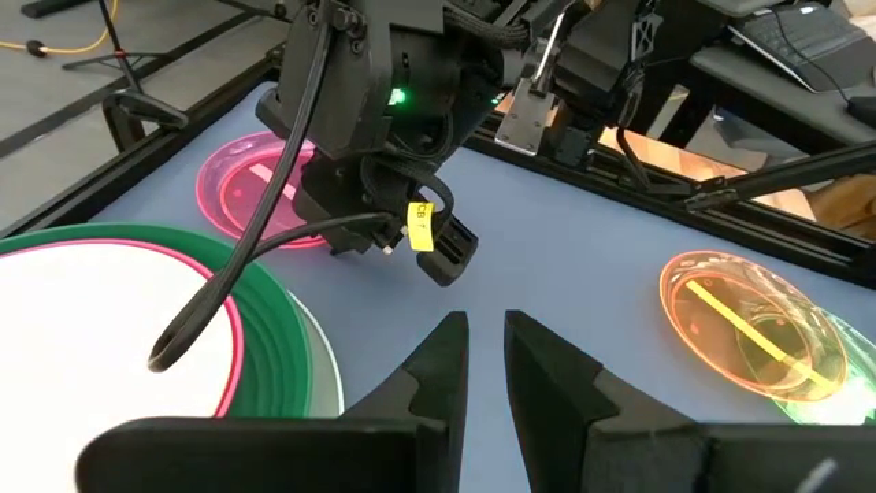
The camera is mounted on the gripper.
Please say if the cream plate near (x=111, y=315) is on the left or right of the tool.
Left.
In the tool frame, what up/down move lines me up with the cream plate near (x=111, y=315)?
Down by 3.0 in.
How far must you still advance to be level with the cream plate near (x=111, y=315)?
5.8 in.
